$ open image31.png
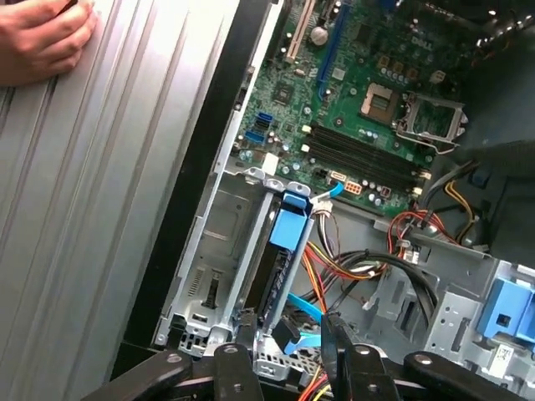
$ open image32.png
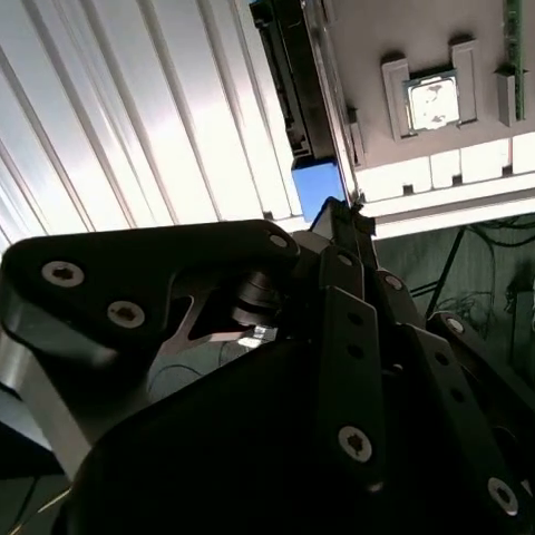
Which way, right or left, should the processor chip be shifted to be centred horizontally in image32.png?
Left.
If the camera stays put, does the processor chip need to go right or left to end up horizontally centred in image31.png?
Left.
